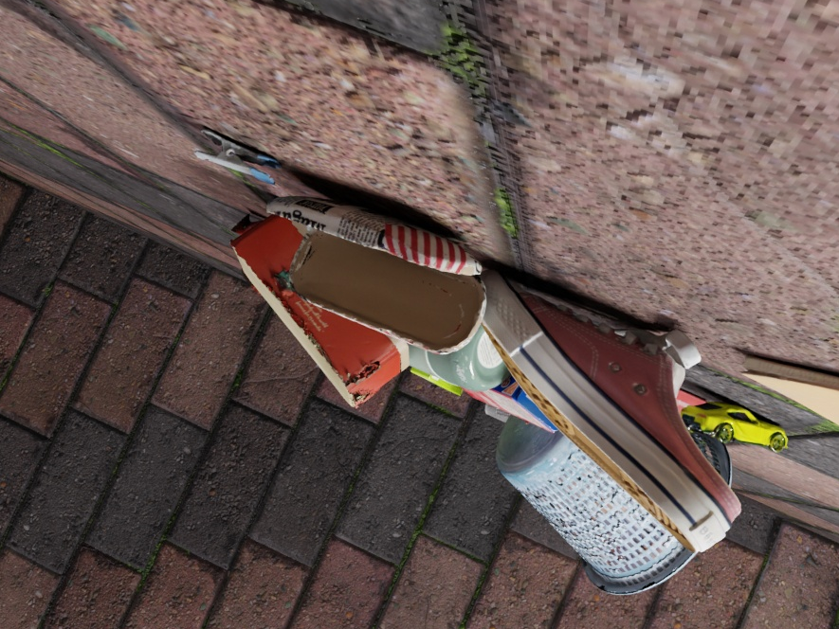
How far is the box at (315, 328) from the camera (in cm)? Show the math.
Endpoints: (244, 219), (383, 385)
True span ~ 18.6 cm
Apparent span = sqrt((383 - 244)**2 + (385 - 219)**2) = 217 px
Focal length ~ 870 px
Distance from the camera = focal length * true span / apparent span = 870 * 18.6 / 217 = 74.6 cm
